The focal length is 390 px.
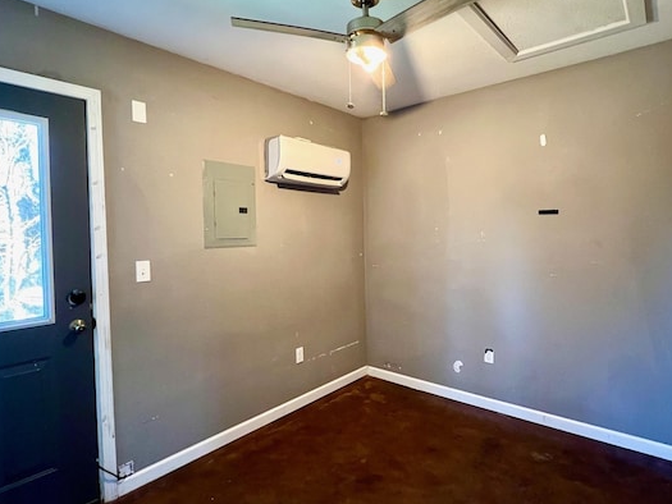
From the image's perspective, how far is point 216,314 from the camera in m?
2.62

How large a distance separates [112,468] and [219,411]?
2.10 ft

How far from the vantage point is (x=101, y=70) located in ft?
6.86

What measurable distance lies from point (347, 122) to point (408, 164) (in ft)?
2.32

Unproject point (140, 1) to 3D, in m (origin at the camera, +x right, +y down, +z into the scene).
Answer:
(-0.92, -1.18, 1.84)

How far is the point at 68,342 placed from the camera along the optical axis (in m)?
2.04

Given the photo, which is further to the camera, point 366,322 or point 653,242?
point 366,322

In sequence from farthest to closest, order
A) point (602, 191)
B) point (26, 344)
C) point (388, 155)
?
point (388, 155)
point (602, 191)
point (26, 344)

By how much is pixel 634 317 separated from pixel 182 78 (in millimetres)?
3175

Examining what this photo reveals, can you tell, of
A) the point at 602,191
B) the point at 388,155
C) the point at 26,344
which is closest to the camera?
the point at 26,344

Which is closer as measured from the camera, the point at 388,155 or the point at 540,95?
the point at 540,95

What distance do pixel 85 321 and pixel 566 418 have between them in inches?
119

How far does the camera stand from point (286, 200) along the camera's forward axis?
119 inches

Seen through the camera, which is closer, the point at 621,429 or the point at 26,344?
the point at 26,344

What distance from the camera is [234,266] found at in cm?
271

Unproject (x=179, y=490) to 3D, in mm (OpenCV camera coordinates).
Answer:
(-845, 1302, 2228)

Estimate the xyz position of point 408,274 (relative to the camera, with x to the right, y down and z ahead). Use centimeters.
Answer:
(66, 20, 343)

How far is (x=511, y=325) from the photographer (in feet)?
9.24

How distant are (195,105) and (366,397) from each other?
257 cm

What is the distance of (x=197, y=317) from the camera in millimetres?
2523

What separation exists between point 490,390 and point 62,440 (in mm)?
2718

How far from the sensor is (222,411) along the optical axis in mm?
2669

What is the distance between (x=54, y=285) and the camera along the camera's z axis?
199 centimetres
